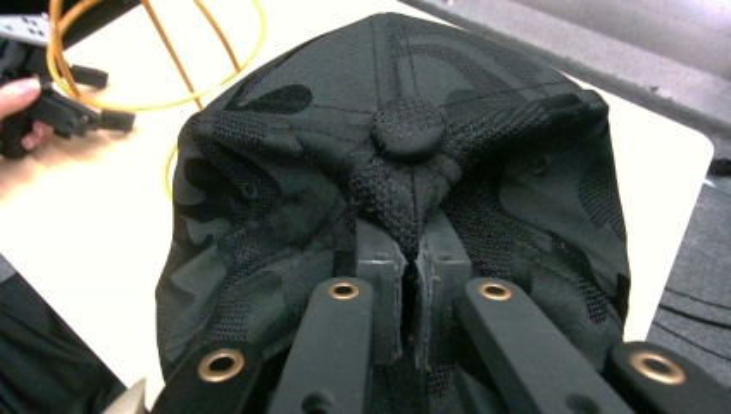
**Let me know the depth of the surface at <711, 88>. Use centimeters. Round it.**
It's roughly 131 cm from the lens.

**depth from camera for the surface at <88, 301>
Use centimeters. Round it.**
Depth: 37 cm.

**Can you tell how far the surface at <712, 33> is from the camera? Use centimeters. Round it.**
The camera is 144 cm from the surface at <712, 33>.

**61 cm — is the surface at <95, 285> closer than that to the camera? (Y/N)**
Y

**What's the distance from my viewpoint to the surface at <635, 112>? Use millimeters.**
Roughly 488 mm from the viewpoint.

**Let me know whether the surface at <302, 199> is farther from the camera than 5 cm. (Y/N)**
Y

